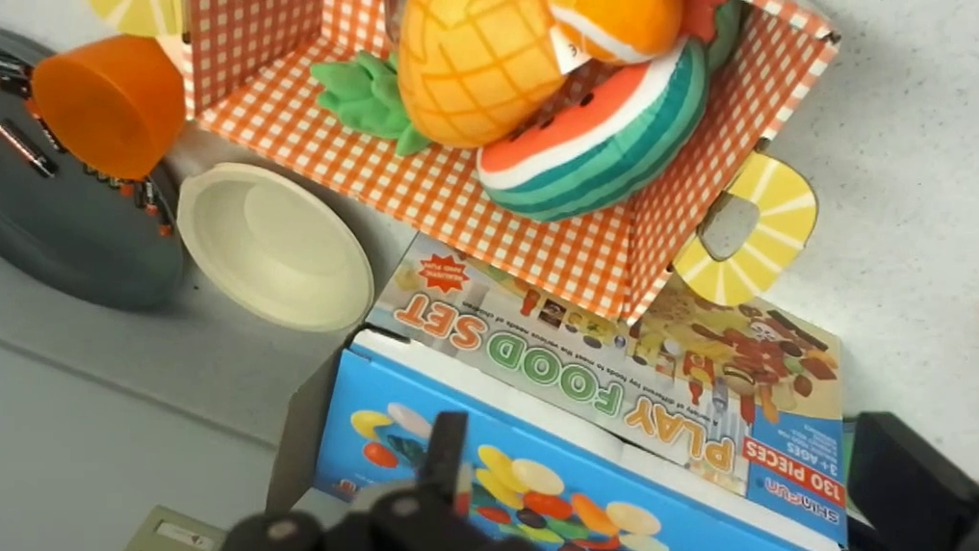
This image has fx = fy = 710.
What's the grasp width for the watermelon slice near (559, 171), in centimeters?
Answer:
4.7 centimeters, roughly.
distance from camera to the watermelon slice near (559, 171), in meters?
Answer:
Maybe 0.319 meters.
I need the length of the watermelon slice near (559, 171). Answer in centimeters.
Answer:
It's about 11.3 centimeters long.
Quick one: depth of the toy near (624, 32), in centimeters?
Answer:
Looks like 26.5 centimeters.
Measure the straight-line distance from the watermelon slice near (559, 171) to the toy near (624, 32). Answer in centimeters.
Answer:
My estimate is 7.0 centimeters.
